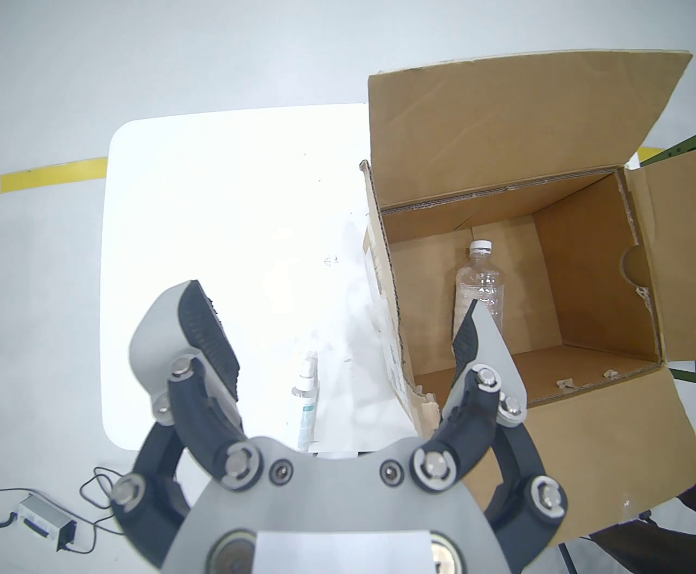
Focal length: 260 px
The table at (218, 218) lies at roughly 43.9 cm from the camera.
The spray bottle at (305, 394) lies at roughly 39.0 cm from the camera.
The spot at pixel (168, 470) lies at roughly 6.9 cm from the camera.
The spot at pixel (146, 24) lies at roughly 110.8 cm from the camera.
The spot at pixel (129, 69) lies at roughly 109.4 cm from the camera.
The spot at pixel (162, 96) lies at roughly 108.7 cm from the camera.
